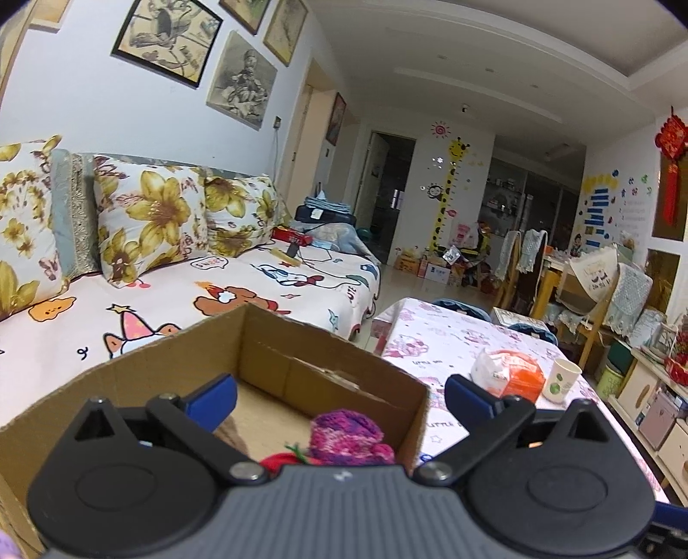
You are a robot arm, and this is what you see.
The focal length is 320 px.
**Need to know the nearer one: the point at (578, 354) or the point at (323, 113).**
The point at (578, 354)

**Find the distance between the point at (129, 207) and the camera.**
0.67m

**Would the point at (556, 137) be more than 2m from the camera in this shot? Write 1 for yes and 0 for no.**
1

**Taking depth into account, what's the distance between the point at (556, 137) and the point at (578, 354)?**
2.37m

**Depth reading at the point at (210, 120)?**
1.17m

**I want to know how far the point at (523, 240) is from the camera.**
2.03m

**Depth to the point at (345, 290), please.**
1.18m

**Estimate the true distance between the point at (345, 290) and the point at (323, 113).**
2.07m

